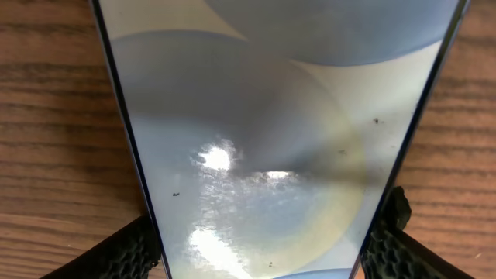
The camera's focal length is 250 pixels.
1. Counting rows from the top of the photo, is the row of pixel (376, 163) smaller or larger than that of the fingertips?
smaller
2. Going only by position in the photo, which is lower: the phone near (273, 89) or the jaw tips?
the jaw tips
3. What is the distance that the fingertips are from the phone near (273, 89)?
approx. 0.055 m
